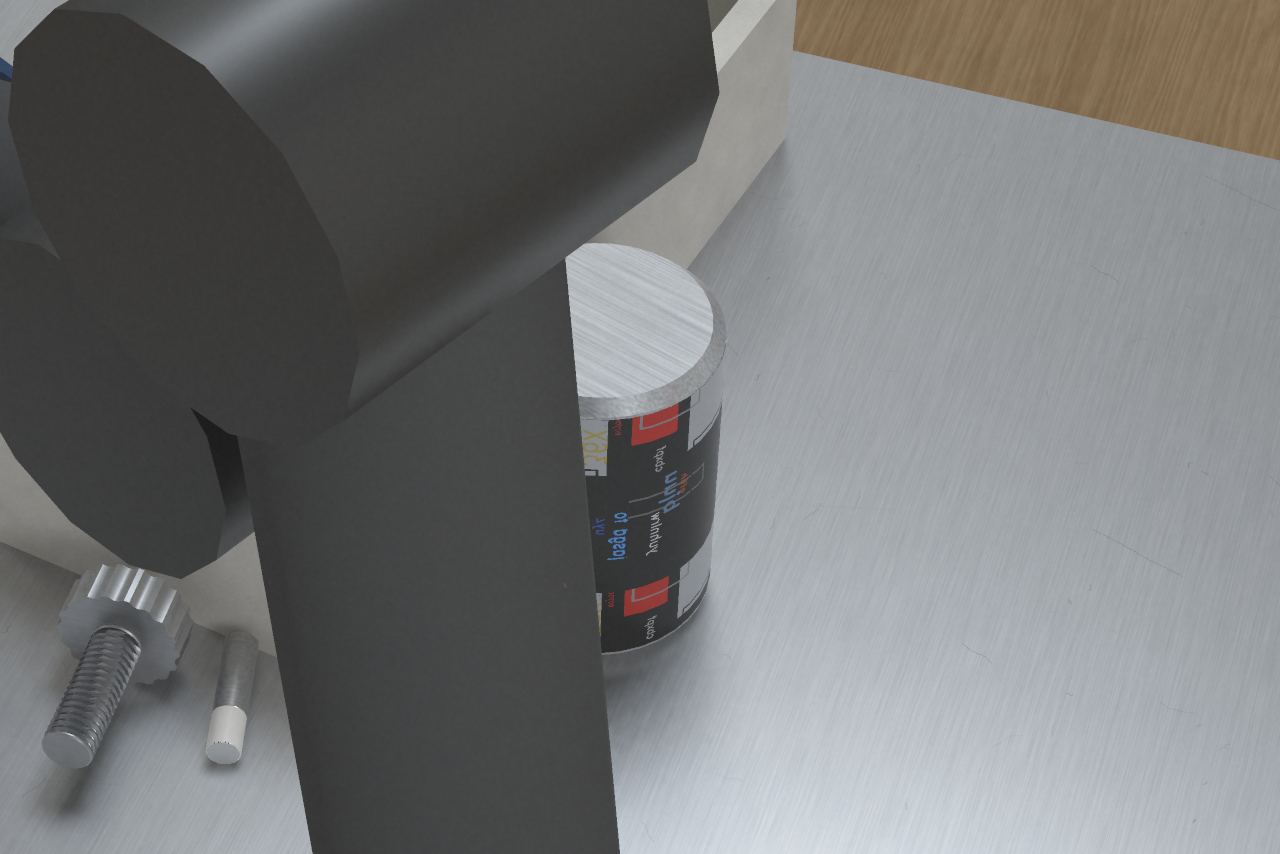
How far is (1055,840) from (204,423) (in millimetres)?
487

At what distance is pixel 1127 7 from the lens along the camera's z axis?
2476mm

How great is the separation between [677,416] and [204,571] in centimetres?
15.8

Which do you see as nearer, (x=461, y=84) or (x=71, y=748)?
(x=461, y=84)

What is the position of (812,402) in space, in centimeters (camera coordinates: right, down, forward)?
(5.7, -0.8, 109.8)

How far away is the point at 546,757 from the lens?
528 mm

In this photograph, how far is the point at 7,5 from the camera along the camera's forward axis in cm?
123.5

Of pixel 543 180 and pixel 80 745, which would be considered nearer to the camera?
pixel 543 180

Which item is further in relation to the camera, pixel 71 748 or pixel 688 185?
pixel 688 185

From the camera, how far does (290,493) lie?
49.1 cm

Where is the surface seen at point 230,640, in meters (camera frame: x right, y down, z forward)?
(-0.124, 0.065, 1.003)

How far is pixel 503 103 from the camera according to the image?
0.443 meters

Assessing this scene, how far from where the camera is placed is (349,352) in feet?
1.430

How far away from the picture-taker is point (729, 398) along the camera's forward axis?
1.098 meters

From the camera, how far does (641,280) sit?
3.198ft

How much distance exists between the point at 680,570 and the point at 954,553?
10.2cm

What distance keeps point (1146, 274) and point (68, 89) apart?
745 millimetres
